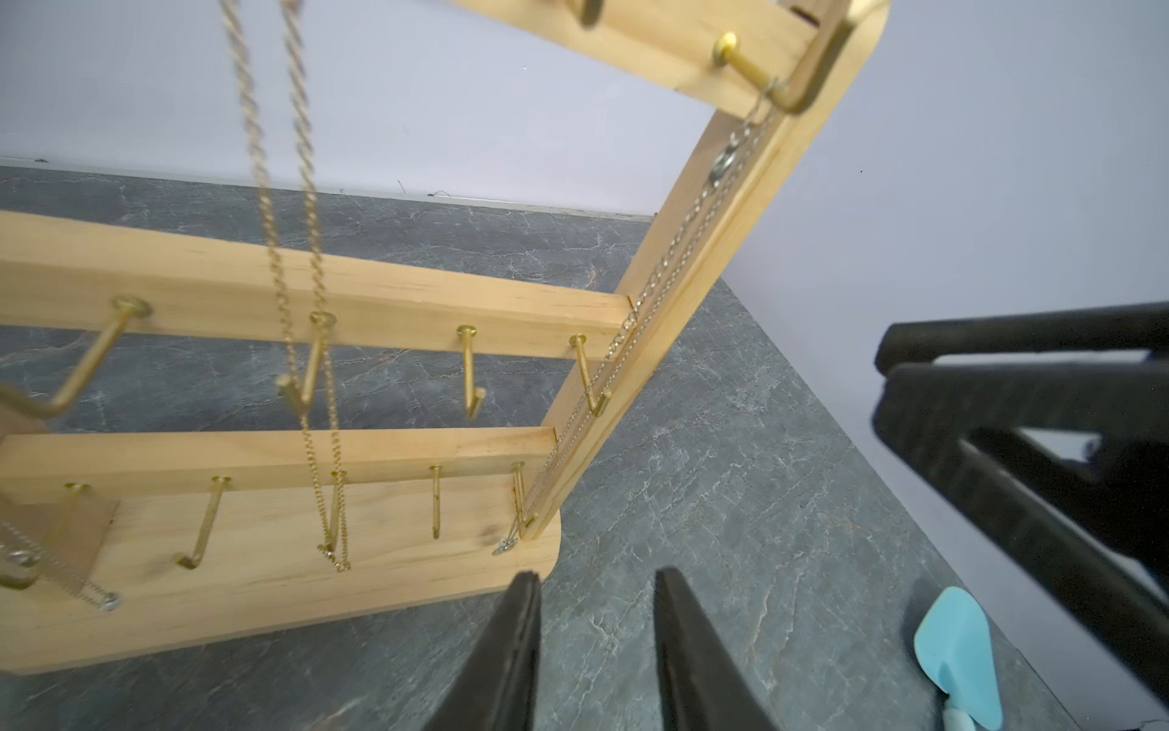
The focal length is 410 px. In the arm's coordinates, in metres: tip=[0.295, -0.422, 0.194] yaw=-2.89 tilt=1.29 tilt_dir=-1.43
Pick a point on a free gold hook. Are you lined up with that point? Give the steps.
Free gold hook: at (131, 308)
Spot straight below the gripper: (463, 711)
Offset right in the picture ≈ -0.119 m
Offset up in the picture ≈ 0.047 m
Picture right, in the arm's axes = (cos(yaw), sin(yaw)) = (cos(-2.89), sin(-2.89)) = (-0.969, -0.249)
Picture up, in the arm's axes = (-sin(yaw), cos(yaw)) = (0.249, -0.969)
Move = offset right · picture right + offset up · picture up = -0.119 · (-0.969, -0.249) + 0.047 · (0.249, -0.969) = (0.127, -0.016) m
Target = tip + move = (0.295, -0.422) + (0.127, -0.016) = (0.422, -0.438) m
Distance to move = √(0.127² + (-0.016)²) = 0.128 m
Lined up (within 0.02 m)? 0.128 ≥ 0.02, so no
